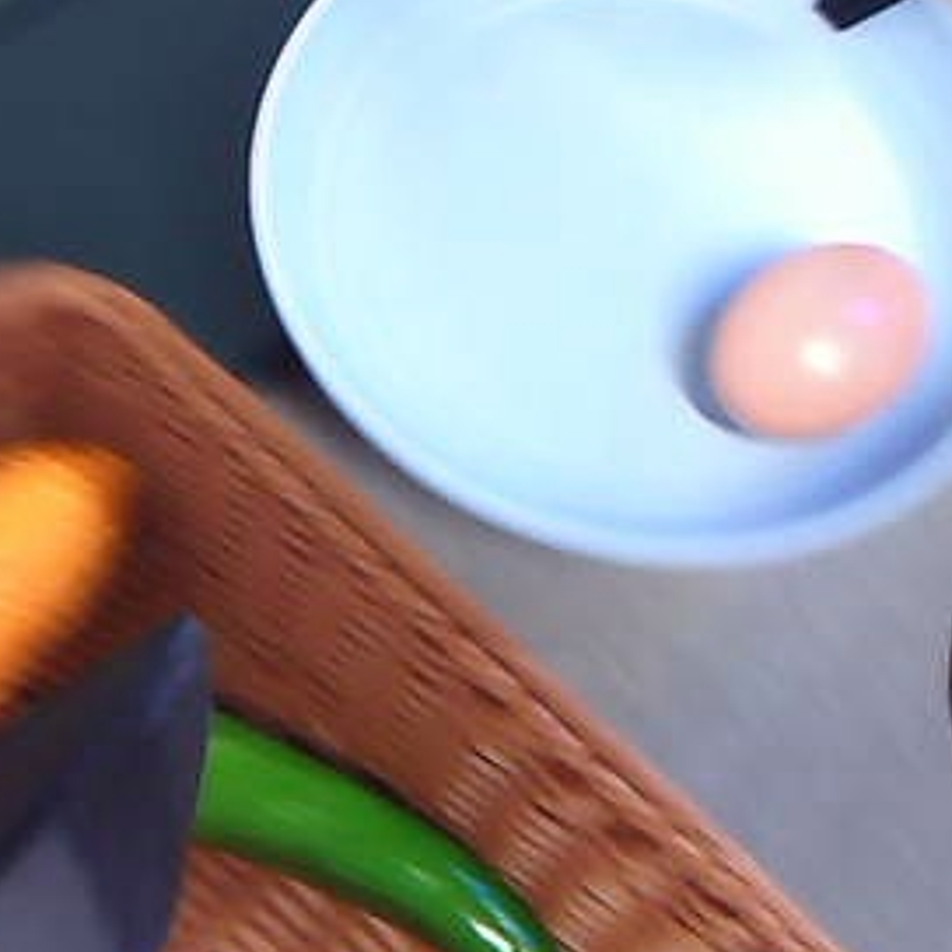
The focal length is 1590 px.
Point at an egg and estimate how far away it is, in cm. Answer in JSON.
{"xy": [813, 334], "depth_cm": 43.2}
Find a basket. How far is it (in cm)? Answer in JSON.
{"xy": [460, 729], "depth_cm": 38.0}
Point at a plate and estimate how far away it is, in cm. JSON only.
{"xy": [495, 166], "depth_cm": 46.3}
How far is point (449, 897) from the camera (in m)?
0.367
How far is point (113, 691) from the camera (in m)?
0.109
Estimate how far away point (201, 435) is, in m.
0.401
